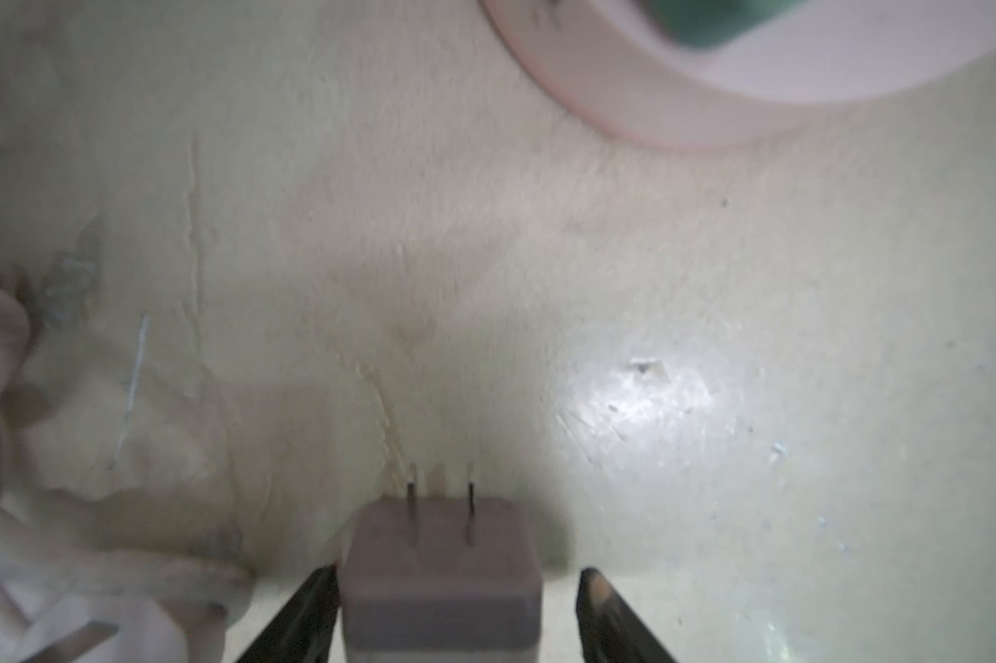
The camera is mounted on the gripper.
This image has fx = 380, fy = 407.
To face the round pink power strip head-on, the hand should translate 2.1 inches to the right and 3.8 inches up.
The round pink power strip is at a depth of 2.0 inches.
